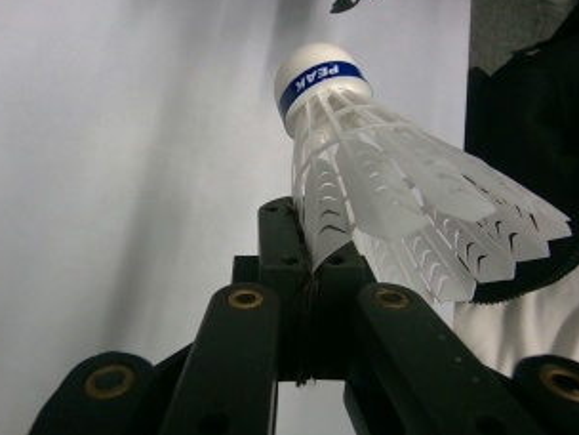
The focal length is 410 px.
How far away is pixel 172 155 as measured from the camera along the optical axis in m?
0.226

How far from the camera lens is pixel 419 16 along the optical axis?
12.00 inches

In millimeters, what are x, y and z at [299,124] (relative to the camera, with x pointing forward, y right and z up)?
(96, 2, 21)

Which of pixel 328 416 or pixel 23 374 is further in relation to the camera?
pixel 328 416

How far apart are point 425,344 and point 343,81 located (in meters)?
0.057

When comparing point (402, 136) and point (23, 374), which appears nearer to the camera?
point (402, 136)

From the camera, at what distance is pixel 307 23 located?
0.894 ft

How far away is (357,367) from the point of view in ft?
0.260

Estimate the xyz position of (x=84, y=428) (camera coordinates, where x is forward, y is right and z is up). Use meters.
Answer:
(0.048, -0.025, -0.026)

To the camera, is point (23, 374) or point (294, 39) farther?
point (294, 39)

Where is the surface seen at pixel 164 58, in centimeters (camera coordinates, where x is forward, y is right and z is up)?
(23.6, -7.3, 9.3)

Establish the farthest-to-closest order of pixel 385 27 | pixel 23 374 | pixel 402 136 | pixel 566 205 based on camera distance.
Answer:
1. pixel 385 27
2. pixel 566 205
3. pixel 23 374
4. pixel 402 136

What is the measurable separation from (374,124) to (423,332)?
0.041 metres

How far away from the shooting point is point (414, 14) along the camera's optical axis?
0.303 meters

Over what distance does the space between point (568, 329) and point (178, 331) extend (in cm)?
25.3

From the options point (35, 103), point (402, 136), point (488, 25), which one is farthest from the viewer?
point (488, 25)

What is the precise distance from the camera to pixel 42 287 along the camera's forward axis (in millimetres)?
193

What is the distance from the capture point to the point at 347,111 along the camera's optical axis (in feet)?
0.283

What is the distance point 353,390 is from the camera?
80mm

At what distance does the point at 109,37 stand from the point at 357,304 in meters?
0.225

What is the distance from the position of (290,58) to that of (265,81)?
0.163m

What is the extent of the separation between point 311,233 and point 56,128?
182 millimetres

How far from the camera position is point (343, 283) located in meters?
0.082
